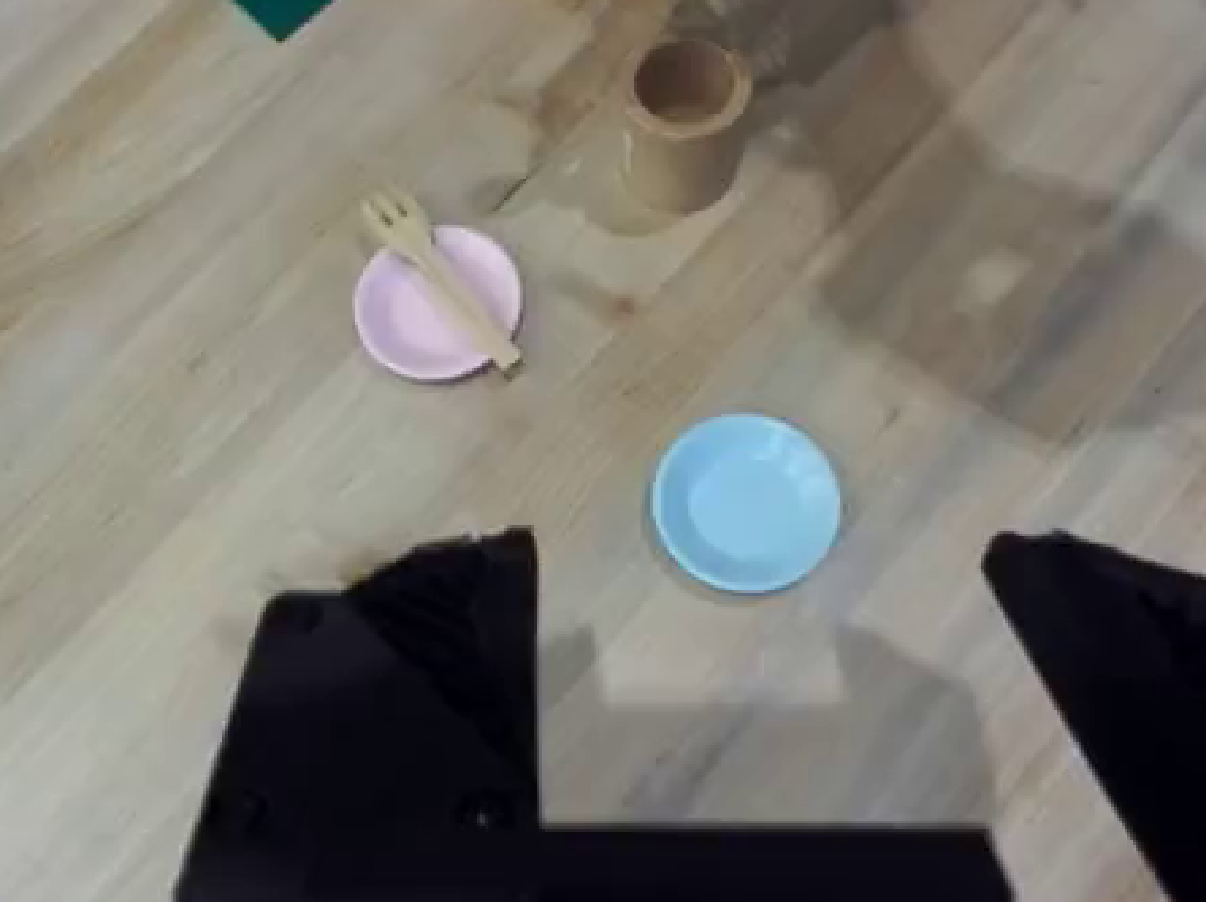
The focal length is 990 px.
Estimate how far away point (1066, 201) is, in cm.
46.1
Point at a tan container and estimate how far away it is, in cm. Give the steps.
Pixel: (689, 90)
Endpoints: (628, 123), (742, 128)
Apparent span = √((742 - 628)² + (128 - 123)²) = 114 px
Actual span ≈ 4.9 cm
Depth = focal length × actual span / apparent span = 990 × 4.9 / 114 = 42.6 cm
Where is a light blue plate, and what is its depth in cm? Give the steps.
Pixel: (743, 494)
Endpoints: (651, 503), (841, 503)
Apparent span = 841 - 651 = 190 px
Actual span ≈ 8.0 cm
Depth = focal length × actual span / apparent span = 990 × 8.0 / 190 = 41.7 cm
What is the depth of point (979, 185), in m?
0.467
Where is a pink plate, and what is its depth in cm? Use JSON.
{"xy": [413, 337], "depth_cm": 46.6}
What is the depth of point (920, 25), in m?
0.496
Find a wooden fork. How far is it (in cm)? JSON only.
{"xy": [394, 215], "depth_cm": 46.9}
